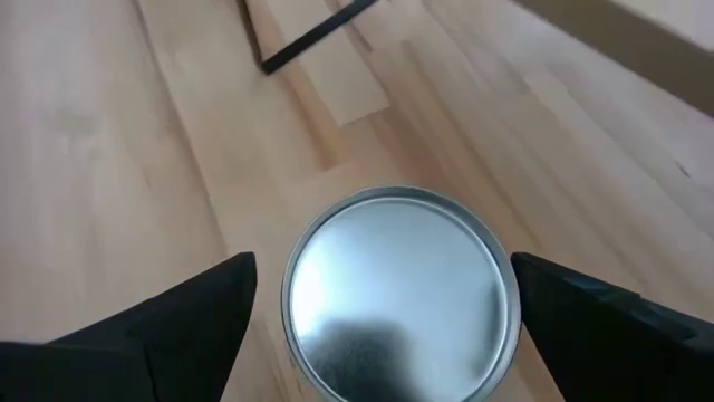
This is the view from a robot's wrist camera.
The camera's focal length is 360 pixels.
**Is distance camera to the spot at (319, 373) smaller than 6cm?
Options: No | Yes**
No

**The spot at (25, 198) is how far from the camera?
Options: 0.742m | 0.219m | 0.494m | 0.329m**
0.219m

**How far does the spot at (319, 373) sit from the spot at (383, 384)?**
0.017m

